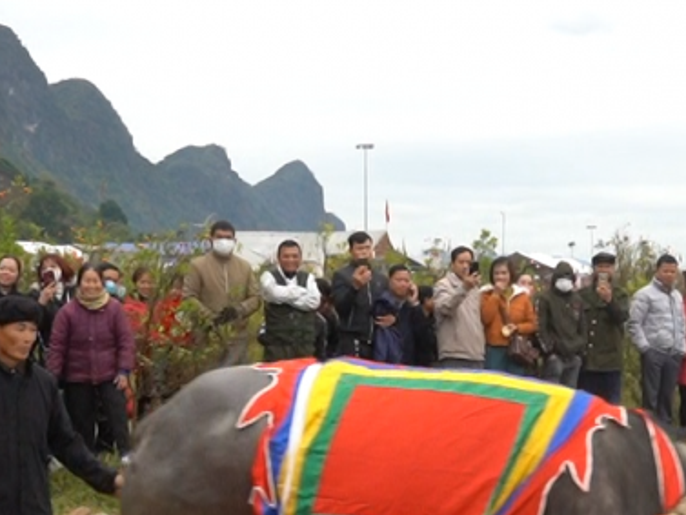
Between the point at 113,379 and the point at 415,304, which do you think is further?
the point at 415,304

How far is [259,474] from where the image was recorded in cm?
545

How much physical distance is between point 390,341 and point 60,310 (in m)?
2.95

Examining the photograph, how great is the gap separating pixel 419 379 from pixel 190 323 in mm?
6816

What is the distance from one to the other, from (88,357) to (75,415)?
487 mm

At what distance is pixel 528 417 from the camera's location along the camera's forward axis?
5417mm

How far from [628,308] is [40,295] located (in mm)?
4940

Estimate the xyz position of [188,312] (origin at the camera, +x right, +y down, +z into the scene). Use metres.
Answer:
(-1.14, 0.41, 12.21)

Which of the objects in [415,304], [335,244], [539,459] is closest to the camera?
[539,459]

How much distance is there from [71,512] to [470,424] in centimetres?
583

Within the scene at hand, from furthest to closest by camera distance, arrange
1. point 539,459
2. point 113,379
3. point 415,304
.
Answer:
point 415,304, point 113,379, point 539,459

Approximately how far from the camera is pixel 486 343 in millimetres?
13181

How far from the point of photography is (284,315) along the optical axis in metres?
12.0

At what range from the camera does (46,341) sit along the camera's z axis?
441 inches

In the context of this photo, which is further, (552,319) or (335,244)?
(335,244)

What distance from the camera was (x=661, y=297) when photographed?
1341 centimetres

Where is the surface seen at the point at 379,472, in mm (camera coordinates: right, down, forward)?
(119, 700, 5325)

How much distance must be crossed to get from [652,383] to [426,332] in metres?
2.01

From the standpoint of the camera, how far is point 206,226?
13.1 meters

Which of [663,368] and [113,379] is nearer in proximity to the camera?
[113,379]

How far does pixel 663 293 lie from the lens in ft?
44.1

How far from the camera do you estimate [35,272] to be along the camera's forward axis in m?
13.1

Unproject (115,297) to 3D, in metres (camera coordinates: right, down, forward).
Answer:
(-1.56, 0.28, 11.42)
